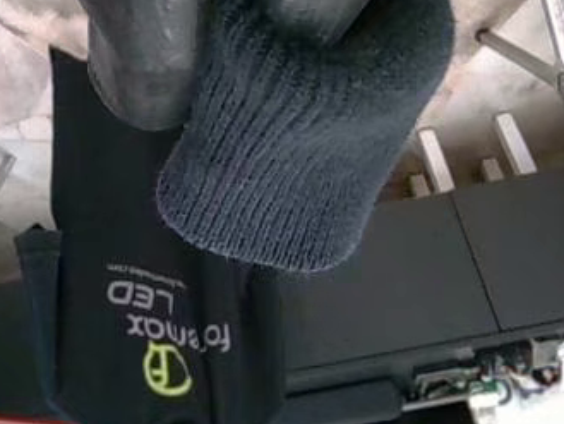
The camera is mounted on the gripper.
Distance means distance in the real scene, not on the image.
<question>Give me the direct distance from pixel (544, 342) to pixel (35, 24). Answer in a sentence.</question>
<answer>The direct distance between pixel (544, 342) and pixel (35, 24) works out to 1.17 meters.</answer>
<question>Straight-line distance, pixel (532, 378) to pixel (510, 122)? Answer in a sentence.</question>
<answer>Pixel (532, 378) and pixel (510, 122) are 0.61 meters apart.</answer>
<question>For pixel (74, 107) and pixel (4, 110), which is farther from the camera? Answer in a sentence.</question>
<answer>Seen from the camera, of pixel (74, 107) and pixel (4, 110) the further one is pixel (4, 110).</answer>
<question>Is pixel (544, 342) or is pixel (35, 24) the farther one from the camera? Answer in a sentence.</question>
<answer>Comparing pixel (544, 342) with pixel (35, 24), the object at greater depth is pixel (544, 342).</answer>
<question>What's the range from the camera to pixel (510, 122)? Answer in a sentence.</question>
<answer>The camera's distance to pixel (510, 122) comes out to 1.73 meters.</answer>
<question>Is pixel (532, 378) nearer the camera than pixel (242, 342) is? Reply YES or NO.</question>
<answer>NO</answer>
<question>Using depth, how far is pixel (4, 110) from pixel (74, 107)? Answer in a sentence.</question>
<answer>Taking depth into account, pixel (4, 110) and pixel (74, 107) are 0.38 meters apart.</answer>
